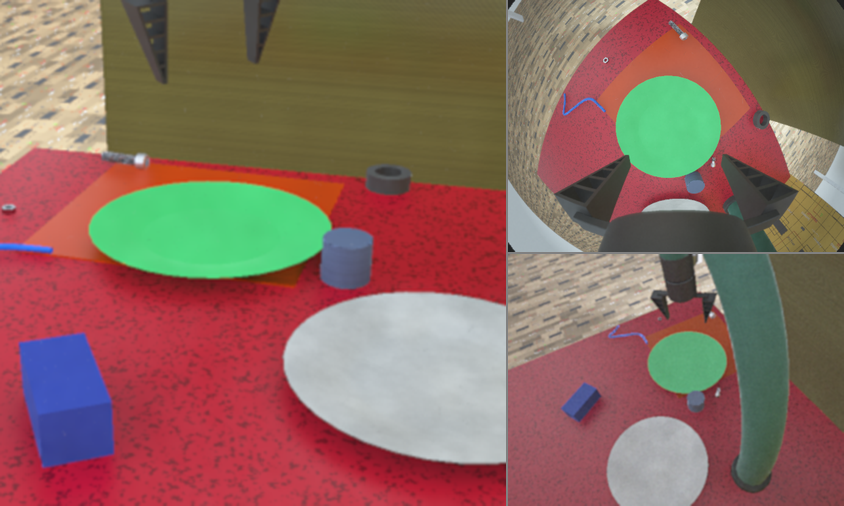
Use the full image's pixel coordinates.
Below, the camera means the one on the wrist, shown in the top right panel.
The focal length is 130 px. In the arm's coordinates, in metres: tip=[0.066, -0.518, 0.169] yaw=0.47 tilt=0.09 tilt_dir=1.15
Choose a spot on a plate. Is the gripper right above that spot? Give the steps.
Plate: pixel (668, 126)
Spot straight below the gripper: (670, 125)
Offset right in the image: about -0.005 m
Offset up in the image: about -0.003 m
Image right, in the arm's axes = (cos(yaw), sin(yaw)) = (cos(0.47), sin(0.47)) = (0.892, 0.453)
Image up, in the arm's axes = (-sin(yaw), cos(yaw)) = (-0.453, 0.892)
Move = offset right * image right + offset up * image up = -0.005 * (0.892, 0.453) + (-0.003) * (-0.453, 0.892) = (-0.003, -0.005) m
Goal = tip + move = (0.066, -0.518) + (-0.003, -0.005) = (0.063, -0.523) m
Distance to move = sqrt((-0.003)^2 + (-0.005)^2) = 0.006 m
Lined up (within 0.02 m)? 0.006 < 0.02, so yes
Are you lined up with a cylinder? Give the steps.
Cylinder: pixel (694, 182)
Spot straight below the gripper: (670, 125)
Offset right in the image: about 0.055 m
Offset up in the image: about -0.135 m
Image right, in the arm's axes = (cos(yaw), sin(yaw)) = (cos(0.47), sin(0.47)) = (0.892, 0.453)
Image up, in the arm's axes = (-sin(yaw), cos(yaw)) = (-0.453, 0.892)
Move = offset right * image right + offset up * image up = 0.055 * (0.892, 0.453) + (-0.135) * (-0.453, 0.892) = (0.110, -0.096) m
Goal = tip + move = (0.066, -0.518) + (0.110, -0.096) = (0.176, -0.614) m
Distance to move = sqrt(0.110^2 + (-0.096)^2) = 0.146 m
Lined up (within 0.02 m)? 0.146 >= 0.02, so no
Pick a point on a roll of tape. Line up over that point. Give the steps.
Roll of tape: pixel (765, 120)
Spot straight below the gripper: (670, 125)
Offset right in the image: about 0.265 m
Offset up in the image: about 0.008 m
Image right, in the arm's axes = (cos(yaw), sin(yaw)) = (cos(0.47), sin(0.47)) = (0.892, 0.453)
Image up, in the arm's axes = (-sin(yaw), cos(yaw)) = (-0.453, 0.892)
Move = offset right * image right + offset up * image up = 0.265 * (0.892, 0.453) + 0.008 * (-0.453, 0.892) = (0.233, 0.127) m
Goal = tip + move = (0.066, -0.518) + (0.233, 0.127) = (0.299, -0.391) m
Distance to move = sqrt(0.233^2 + 0.127^2) = 0.265 m
Lined up to begin with (within 0.02 m)? 0.265 >= 0.02, so no
